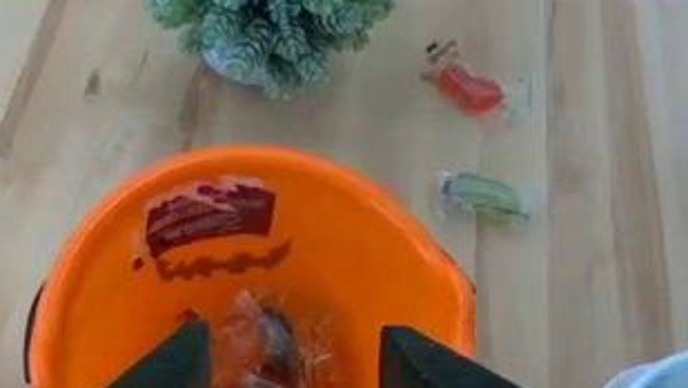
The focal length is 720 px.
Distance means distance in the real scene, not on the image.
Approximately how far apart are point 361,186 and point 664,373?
14.9 cm

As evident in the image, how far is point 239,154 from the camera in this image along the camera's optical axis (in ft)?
0.994

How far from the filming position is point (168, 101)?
46.3 cm

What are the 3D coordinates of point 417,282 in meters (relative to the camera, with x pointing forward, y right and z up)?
(0.306, 0.029, -0.037)

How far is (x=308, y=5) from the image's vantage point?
379 millimetres

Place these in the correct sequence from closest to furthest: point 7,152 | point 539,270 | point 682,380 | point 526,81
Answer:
1. point 682,380
2. point 7,152
3. point 539,270
4. point 526,81

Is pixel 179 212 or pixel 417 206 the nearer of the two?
pixel 179 212

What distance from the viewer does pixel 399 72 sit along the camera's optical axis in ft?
1.691

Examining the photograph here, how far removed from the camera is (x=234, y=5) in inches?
14.78

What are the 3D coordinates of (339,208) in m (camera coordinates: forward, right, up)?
(0.318, -0.003, -0.007)

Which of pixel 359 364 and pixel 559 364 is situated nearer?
pixel 359 364

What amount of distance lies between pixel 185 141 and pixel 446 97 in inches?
7.19

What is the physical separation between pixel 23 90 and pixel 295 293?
0.746 feet

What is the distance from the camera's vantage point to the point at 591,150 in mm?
519

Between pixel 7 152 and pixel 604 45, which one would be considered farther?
pixel 604 45

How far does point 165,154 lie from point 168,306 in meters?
0.119

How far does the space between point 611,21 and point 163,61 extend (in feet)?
1.107

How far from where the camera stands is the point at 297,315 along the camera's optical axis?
1.224ft

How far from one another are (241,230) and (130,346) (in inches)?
3.05

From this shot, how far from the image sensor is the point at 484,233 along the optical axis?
0.470 meters

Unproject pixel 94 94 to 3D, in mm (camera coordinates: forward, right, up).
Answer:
(454, -162, 65)

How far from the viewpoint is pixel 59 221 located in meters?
0.408

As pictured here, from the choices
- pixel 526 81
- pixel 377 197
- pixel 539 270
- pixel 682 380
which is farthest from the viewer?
pixel 526 81
